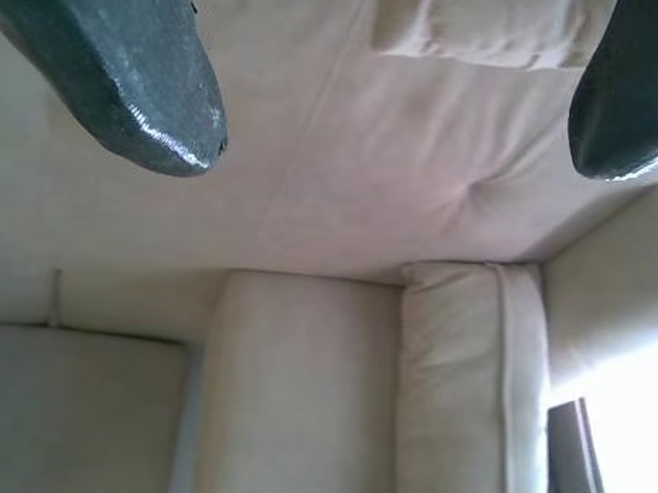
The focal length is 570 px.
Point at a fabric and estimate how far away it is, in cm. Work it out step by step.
Position in the image: (473, 359)
Edge pixels: (397, 404), (545, 404)
Size in the image = 545 − 397 = 148 px
Physical size ≈ 26.0 cm
Depth = focal length × physical size / size in the image = 570 × 26.0 / 148 = 100.1 cm
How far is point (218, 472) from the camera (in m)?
0.89
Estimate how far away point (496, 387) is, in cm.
94.2
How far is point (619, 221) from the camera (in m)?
0.92
